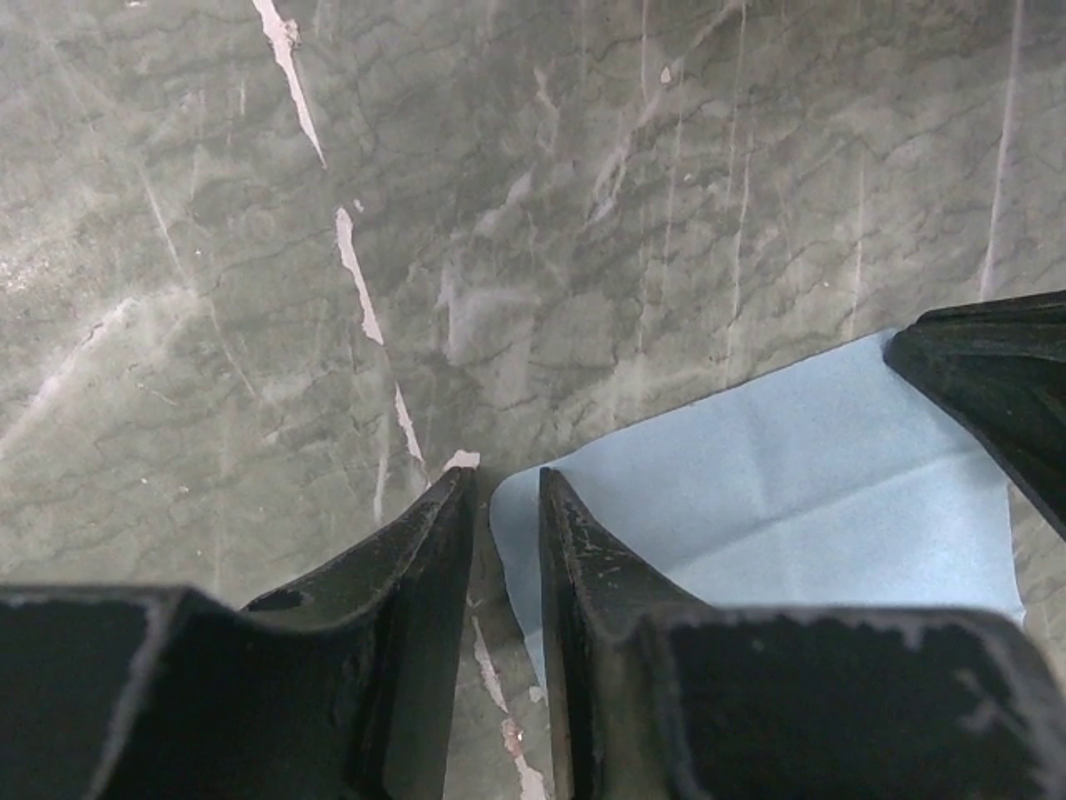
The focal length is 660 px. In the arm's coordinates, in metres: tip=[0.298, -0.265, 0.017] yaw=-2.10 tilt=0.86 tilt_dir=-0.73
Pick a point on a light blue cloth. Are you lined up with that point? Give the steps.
Light blue cloth: at (816, 484)
Going straight down, the gripper lands at: (530, 481)
Gap right in the image: about 0.077 m
Gap up in the image: about -0.003 m
Image right, in the arm's axes = (cos(yaw), sin(yaw)) = (cos(-2.10), sin(-2.10)) = (-0.505, -0.863)
Image up, in the arm's axes = (-sin(yaw), cos(yaw)) = (0.863, -0.505)
Move = gap right * image right + gap up * image up = 0.077 * (-0.505, -0.863) + (-0.003) * (0.863, -0.505) = (-0.041, -0.065) m
Goal = tip + move = (0.298, -0.265) + (-0.041, -0.065) = (0.257, -0.330) m
Distance to move = sqrt((-0.041)^2 + (-0.065)^2) = 0.077 m
Lined up (within 0.02 m)? 0.077 >= 0.02, so no
